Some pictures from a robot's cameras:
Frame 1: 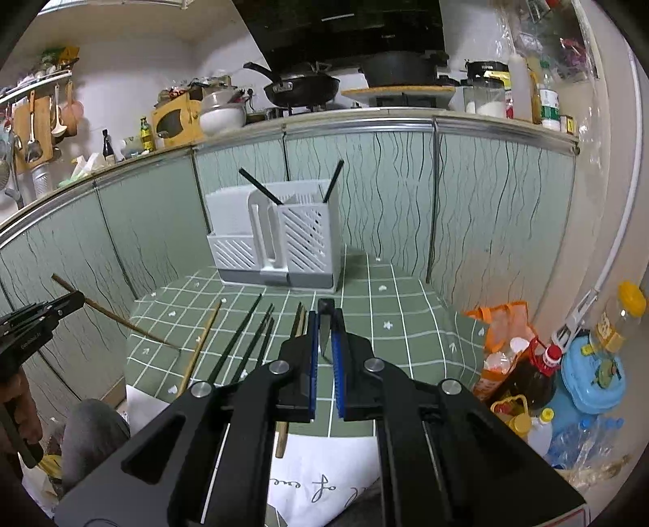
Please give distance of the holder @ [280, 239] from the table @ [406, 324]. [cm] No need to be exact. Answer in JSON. {"answer_cm": 24}
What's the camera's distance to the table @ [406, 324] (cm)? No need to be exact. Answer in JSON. {"answer_cm": 35}
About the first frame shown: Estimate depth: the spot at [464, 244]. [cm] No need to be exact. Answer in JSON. {"answer_cm": 62}
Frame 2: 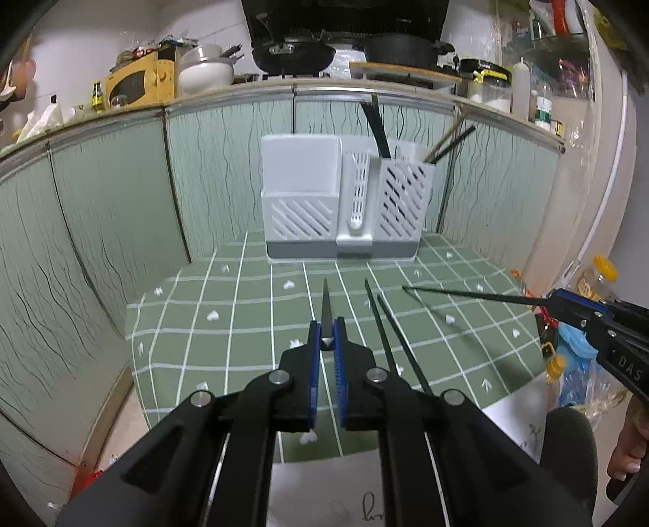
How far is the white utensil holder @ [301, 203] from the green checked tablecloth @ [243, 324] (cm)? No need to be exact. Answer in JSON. {"answer_cm": 17}
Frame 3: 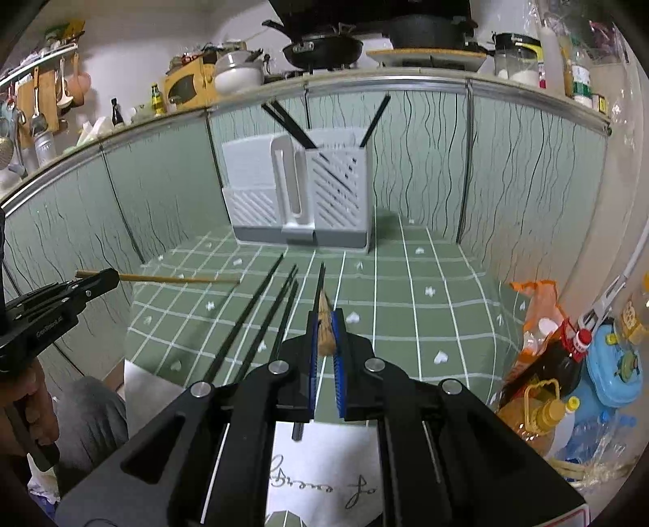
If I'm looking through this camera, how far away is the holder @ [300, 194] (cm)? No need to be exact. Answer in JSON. {"answer_cm": 36}
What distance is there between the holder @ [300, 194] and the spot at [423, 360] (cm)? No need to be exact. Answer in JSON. {"answer_cm": 27}
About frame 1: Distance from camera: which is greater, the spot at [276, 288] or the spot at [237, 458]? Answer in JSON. {"answer": "spot at [276, 288]"}
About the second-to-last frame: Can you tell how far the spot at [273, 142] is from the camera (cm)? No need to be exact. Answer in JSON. {"answer_cm": 29}
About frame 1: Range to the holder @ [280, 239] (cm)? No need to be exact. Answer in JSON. {"answer_cm": 41}
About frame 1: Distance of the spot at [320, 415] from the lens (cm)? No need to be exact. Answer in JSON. {"answer_cm": 24}
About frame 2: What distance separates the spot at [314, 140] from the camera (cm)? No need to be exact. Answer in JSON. {"answer_cm": 29}
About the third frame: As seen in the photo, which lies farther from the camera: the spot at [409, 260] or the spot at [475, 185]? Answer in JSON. {"answer": "spot at [475, 185]"}
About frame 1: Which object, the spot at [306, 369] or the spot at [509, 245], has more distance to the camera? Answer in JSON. {"answer": "spot at [509, 245]"}
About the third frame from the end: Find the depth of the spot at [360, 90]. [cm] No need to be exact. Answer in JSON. {"answer_cm": 69}
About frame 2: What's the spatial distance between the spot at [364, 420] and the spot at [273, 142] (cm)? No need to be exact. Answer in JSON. {"answer_cm": 32}
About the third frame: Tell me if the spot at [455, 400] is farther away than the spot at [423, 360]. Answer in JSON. {"answer": false}
